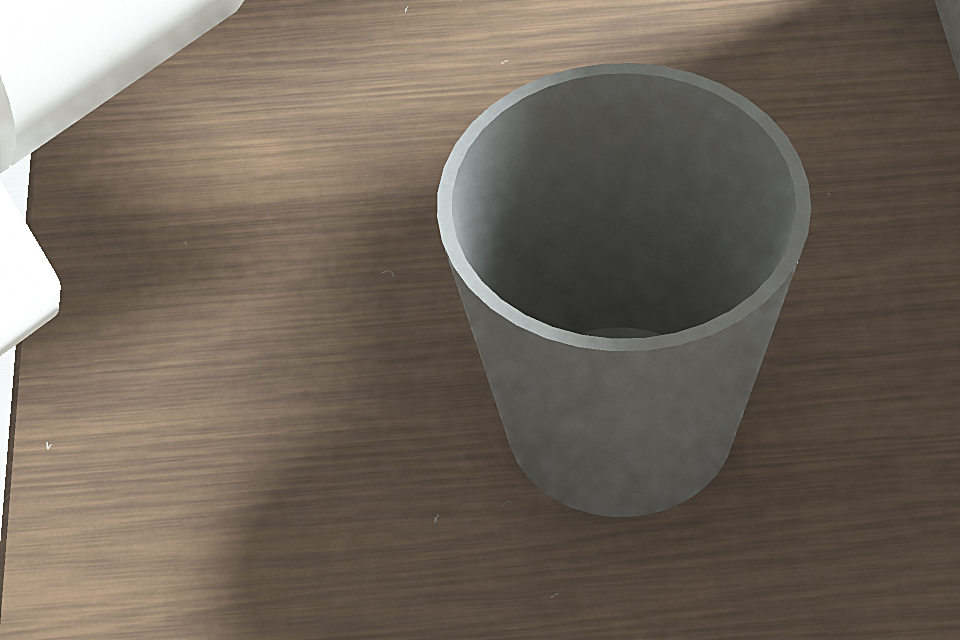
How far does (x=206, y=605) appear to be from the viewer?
48.8cm

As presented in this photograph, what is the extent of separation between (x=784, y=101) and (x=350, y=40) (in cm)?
11.6

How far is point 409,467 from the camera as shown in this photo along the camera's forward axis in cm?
50.7

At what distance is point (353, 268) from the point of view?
542 mm

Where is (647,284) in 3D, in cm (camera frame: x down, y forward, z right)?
(-0.8, 51.2, 3.9)

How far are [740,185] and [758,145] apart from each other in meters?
0.01

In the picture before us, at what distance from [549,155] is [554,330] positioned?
64 mm

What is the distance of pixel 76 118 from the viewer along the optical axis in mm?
430

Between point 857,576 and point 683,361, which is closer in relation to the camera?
point 683,361

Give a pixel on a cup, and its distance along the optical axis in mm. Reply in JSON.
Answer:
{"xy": [618, 255], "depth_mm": 506}

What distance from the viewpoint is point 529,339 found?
43.3 centimetres

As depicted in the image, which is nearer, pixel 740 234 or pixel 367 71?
pixel 740 234

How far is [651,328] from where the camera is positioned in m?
0.52

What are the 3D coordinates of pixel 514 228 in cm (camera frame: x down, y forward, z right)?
(-2.0, 48.6, 0.8)

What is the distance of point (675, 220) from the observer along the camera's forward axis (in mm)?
495

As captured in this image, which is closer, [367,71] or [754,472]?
[754,472]

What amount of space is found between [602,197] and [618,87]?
0.03 m

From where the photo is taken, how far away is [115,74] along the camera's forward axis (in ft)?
1.39
